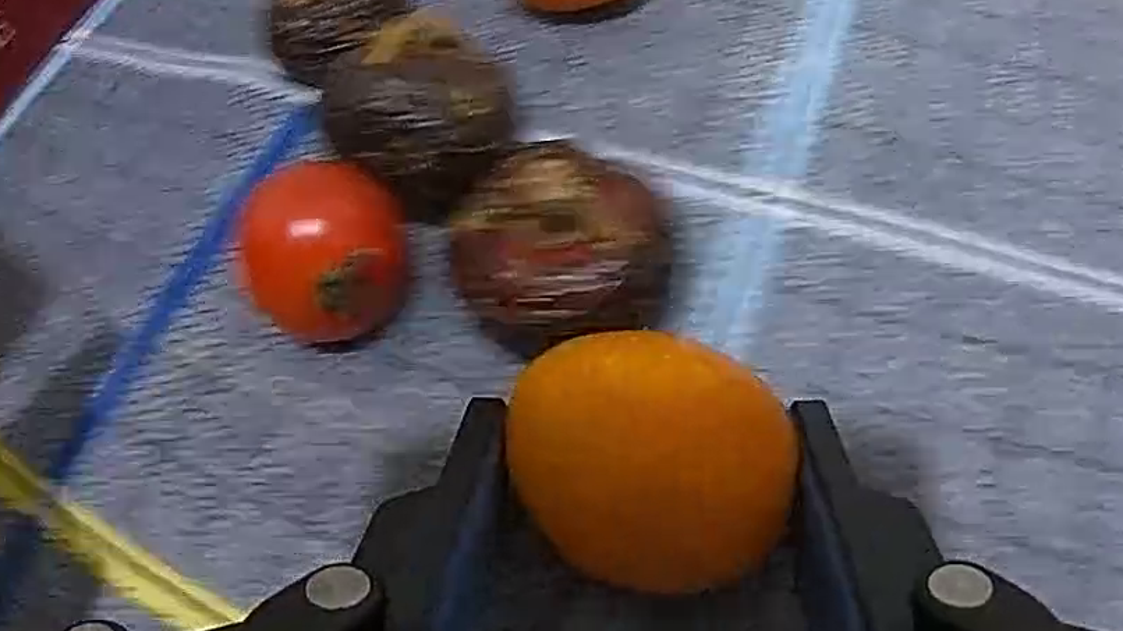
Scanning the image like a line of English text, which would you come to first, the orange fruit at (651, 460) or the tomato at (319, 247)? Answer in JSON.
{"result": "the tomato"}

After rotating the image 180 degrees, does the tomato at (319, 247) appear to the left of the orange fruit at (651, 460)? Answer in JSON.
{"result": "no"}

